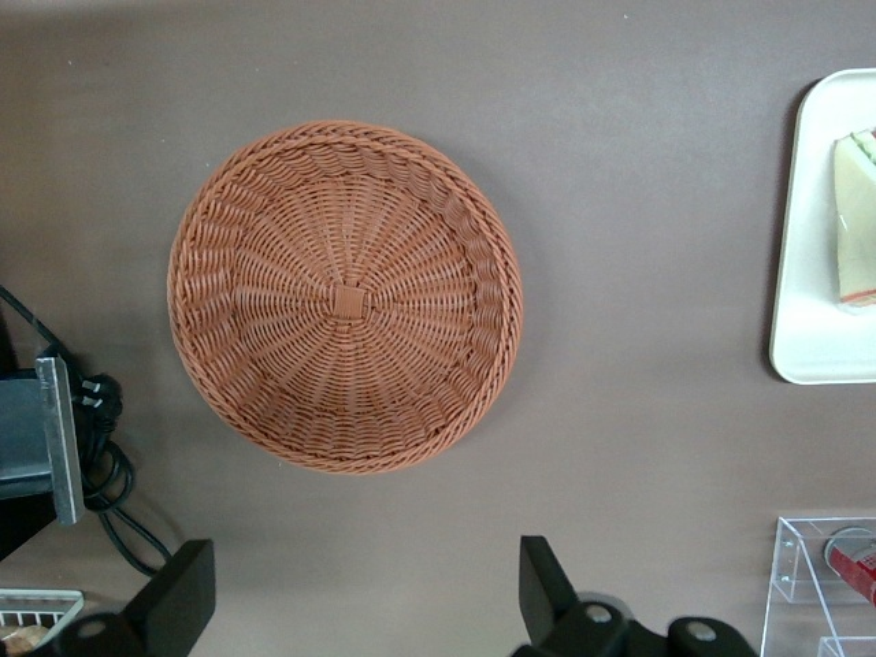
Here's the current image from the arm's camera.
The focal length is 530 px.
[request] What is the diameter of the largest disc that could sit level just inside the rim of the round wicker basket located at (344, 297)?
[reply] 272 mm
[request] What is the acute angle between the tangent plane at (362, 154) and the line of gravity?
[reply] 29 deg
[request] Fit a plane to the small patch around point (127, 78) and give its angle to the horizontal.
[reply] 0 deg
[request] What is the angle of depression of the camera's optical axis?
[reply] 77 deg
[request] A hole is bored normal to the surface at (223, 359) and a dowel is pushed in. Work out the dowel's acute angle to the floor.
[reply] 33 deg
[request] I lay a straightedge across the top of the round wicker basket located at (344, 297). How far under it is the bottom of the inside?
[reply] 42 mm
